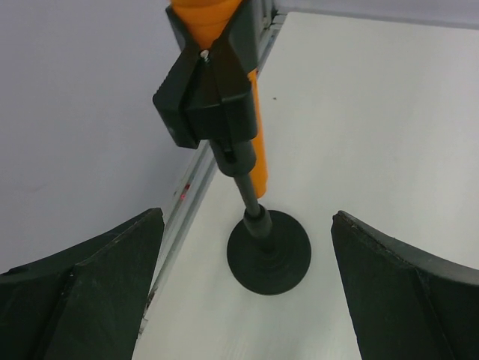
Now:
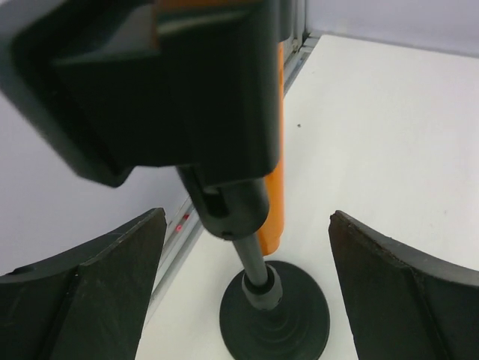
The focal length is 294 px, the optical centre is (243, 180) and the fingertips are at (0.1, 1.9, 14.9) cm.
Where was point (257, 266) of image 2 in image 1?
[252, 202]
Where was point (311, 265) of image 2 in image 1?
[294, 209]
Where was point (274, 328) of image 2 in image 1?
[268, 258]
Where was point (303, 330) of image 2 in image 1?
[291, 258]
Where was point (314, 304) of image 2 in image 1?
[298, 238]
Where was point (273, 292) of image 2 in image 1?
[265, 222]
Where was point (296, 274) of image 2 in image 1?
[283, 218]
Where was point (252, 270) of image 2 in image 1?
[249, 204]
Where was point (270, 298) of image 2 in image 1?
[263, 226]
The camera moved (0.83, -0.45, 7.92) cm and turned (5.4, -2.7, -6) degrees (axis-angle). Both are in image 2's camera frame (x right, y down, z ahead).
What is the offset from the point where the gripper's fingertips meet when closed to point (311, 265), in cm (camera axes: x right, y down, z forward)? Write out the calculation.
Match in image 1: (294, 209)
Lens distortion: small, but the point shifts too little to triangulate reliably
Depth ~ 31.8 cm
Right of the camera ~ 7.5 cm
Down from the camera ~ 9.3 cm
Offset = (right, down, depth) - fingertips = (7.5, 9.3, 31.8) - (0.1, 1.9, 14.9) = (7.4, 7.4, 16.9) cm
Between the fingers? no
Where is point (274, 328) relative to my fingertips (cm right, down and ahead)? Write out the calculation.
Match in image 1: (268, 258)
Lens distortion: small
Without the rotation = (268, 258) rotated by (-5.4, 2.7, 6) degrees = (273, 292)
Disparity in y = 292 - 328 = -36 px
Pixels from centre = 292 - 180 = 112 px
Depth = (focal length * move down - pixels from centre * move ahead) / disparity = (294 * (-0.45) - 112 * 7.92) / (-36) = (-132.3 - 887.04) / (-36) = -1019.34 / (-36) = 28.3 cm
Right of the camera = (x - centre x) * depth / focal length = (274 - 243) * 28.3 / 294 = 3.0 cm
Down from the camera = (y - centre y) * depth / focal length = (328 - 180) * 28.3 / 294 = 14.2 cm
Offset = (right, down, depth) - fingertips = (3.0, 14.2, 28.3) - (0.1, 1.9, 14.9) = (2.9, 12.3, 13.4) cm
Between the fingers? no
